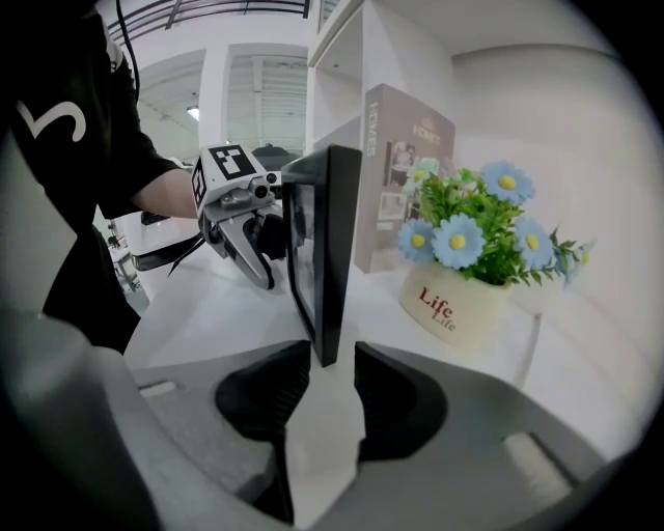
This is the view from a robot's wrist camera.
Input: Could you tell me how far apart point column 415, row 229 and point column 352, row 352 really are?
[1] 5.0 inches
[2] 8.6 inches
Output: 1
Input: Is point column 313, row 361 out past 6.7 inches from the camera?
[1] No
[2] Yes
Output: 1
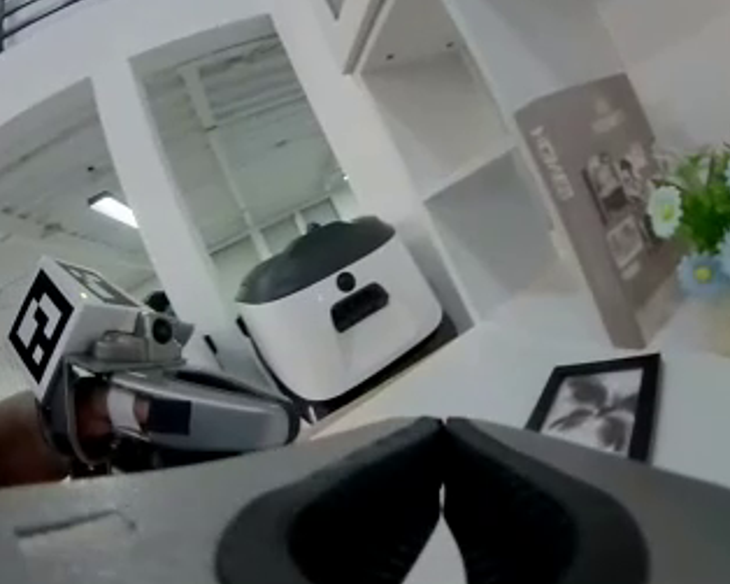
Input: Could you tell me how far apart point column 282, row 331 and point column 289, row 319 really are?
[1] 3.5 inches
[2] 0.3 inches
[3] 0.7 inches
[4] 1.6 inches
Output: 4
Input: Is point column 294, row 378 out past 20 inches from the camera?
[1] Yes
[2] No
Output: 1
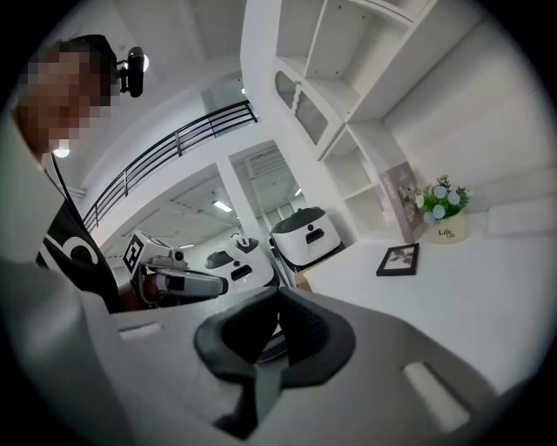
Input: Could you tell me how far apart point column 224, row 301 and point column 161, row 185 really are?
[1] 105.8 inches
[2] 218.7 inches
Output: 1
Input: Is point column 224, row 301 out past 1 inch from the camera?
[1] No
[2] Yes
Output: 2
